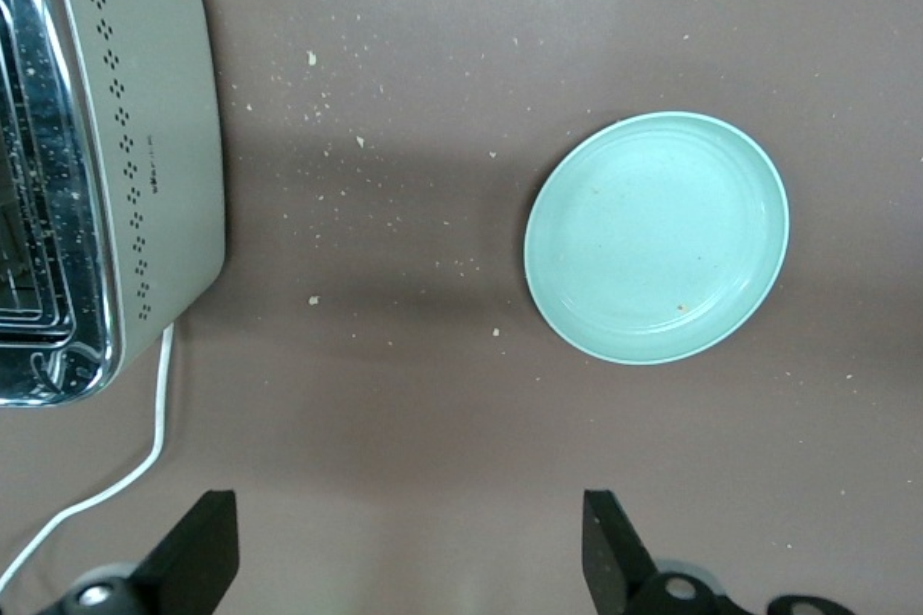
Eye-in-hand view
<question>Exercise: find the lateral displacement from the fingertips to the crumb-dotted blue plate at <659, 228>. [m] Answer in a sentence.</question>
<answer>The lateral shift required before the jaws line up with the crumb-dotted blue plate at <659, 228> is 0.174 meters right.</answer>
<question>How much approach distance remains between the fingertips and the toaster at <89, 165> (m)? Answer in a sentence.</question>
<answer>Along where the gripper points, the separation between its tips and the toaster at <89, 165> is 0.112 meters.</answer>
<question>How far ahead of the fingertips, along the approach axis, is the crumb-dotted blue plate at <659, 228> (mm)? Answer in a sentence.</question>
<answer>The approach-axis offset between the TCP and the crumb-dotted blue plate at <659, 228> is 304 millimeters.</answer>
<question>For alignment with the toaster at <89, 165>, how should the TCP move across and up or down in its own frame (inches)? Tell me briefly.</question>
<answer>The gripper should go 6.0 inches left and 4.1 inches up.</answer>
